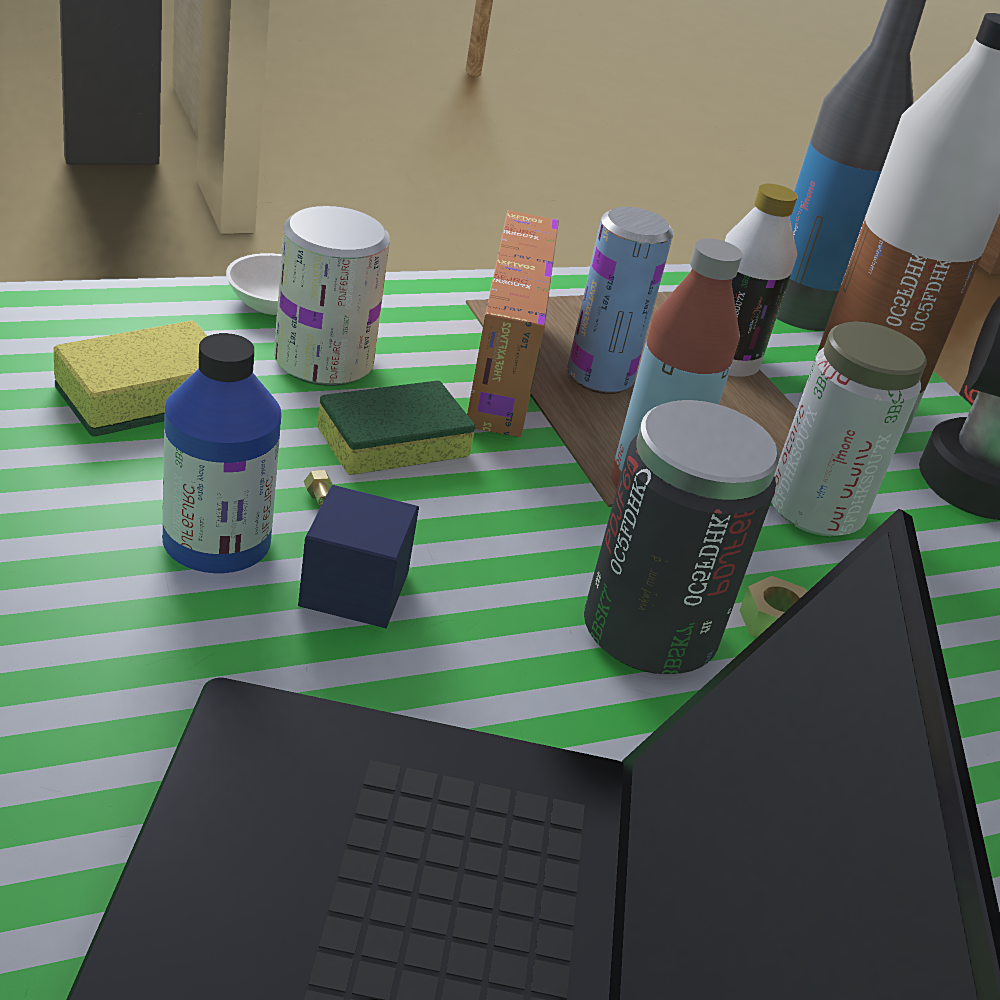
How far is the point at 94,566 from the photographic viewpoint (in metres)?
0.771

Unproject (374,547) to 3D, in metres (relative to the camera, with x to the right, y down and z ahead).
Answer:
(-0.070, 0.027, 0.743)

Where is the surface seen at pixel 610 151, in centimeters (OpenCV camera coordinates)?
(26.5, -83.4, 318.0)

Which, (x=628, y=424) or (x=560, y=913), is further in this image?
(x=628, y=424)

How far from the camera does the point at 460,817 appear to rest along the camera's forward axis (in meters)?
0.652

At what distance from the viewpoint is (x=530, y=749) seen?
2.287ft

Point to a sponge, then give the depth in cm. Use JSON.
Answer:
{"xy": [394, 426], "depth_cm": 88.9}

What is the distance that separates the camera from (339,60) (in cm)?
336.7

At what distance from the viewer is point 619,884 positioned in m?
0.634

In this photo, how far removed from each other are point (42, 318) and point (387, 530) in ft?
1.241

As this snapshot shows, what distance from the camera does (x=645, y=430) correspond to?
71.7 centimetres

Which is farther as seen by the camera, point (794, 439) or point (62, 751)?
point (794, 439)

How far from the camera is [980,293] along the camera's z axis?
2.879m

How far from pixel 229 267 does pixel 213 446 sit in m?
0.342

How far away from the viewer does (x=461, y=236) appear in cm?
267.6

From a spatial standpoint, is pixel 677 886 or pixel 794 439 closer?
pixel 677 886

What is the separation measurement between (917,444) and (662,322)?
305 millimetres

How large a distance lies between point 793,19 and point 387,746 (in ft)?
13.830

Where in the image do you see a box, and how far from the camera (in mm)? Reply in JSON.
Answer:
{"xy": [513, 324], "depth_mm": 895}
